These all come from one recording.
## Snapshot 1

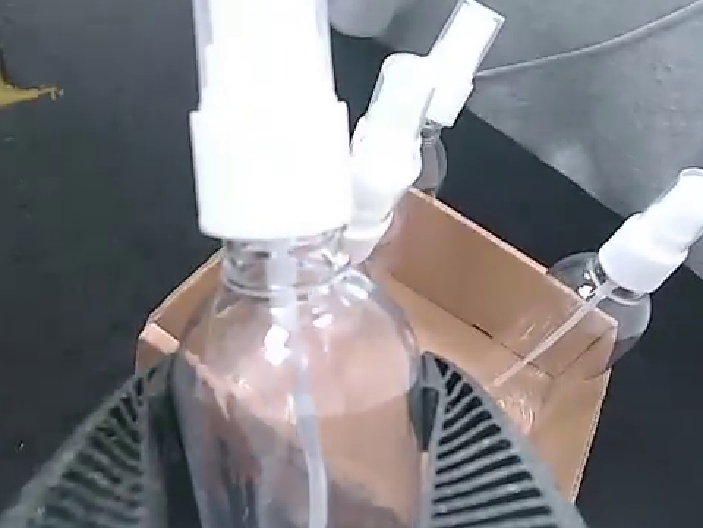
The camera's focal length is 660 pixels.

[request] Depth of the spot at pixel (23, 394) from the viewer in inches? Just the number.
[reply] 9.7
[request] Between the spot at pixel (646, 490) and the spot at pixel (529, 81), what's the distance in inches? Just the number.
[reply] 10.6
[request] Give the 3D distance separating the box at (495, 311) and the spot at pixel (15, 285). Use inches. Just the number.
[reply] 8.7
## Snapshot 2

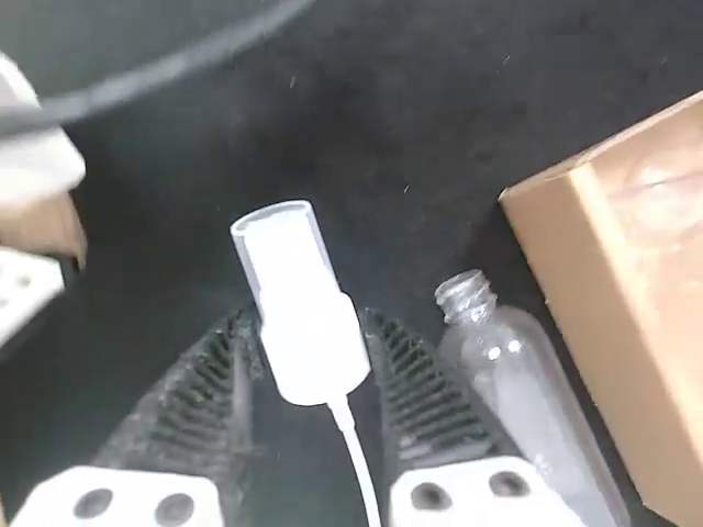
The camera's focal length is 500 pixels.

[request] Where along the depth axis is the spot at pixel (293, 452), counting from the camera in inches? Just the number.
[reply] 7.6
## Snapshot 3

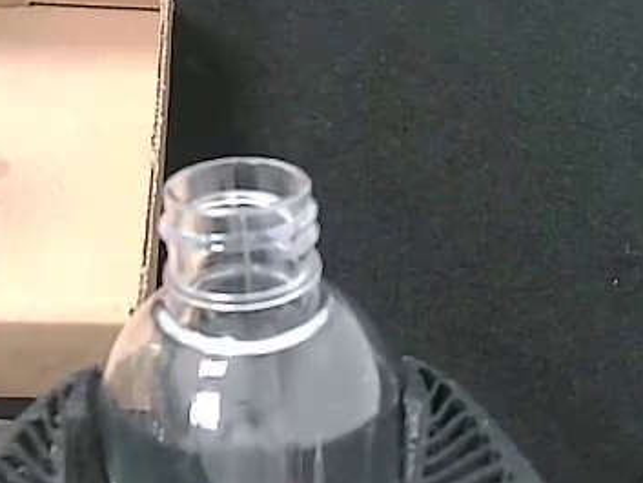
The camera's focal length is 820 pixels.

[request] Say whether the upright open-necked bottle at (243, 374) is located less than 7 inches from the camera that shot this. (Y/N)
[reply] Y
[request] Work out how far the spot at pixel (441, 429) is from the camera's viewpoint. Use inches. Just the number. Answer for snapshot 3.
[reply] 4.5
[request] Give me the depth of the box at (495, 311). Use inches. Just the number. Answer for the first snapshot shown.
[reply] 13.0
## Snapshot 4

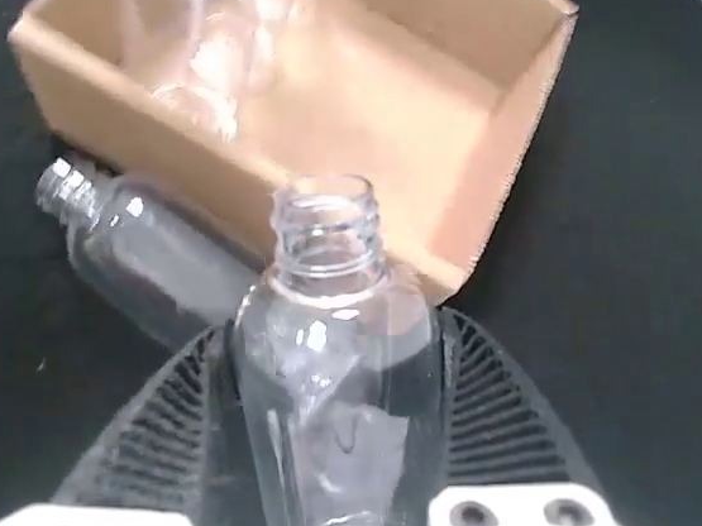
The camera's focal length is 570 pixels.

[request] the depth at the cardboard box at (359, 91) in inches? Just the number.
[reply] 9.9
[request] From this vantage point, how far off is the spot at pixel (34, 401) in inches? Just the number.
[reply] 6.9
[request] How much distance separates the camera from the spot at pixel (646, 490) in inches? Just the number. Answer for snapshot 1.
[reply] 12.2
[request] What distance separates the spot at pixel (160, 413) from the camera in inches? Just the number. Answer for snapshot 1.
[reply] 4.4
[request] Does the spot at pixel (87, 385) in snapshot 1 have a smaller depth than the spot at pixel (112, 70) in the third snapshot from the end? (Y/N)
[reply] N
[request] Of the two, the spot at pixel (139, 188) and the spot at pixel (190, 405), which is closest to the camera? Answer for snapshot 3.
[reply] spot at pixel (190, 405)
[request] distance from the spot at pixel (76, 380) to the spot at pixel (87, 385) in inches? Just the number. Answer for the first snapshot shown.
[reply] 0.2
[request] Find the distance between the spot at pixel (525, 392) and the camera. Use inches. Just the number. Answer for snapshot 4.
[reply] 4.0
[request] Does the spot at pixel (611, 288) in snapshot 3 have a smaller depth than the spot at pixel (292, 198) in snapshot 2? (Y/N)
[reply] N
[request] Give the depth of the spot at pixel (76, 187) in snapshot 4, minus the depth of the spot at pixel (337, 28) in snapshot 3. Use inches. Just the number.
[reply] -4.7
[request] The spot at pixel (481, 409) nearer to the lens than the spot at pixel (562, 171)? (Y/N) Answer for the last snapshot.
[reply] Y
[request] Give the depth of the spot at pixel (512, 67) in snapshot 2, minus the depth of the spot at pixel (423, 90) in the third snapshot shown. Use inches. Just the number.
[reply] -2.7
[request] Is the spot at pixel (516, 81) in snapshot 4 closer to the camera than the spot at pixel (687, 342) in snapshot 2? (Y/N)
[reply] N
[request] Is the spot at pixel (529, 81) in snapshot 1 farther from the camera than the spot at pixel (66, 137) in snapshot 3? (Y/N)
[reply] Y
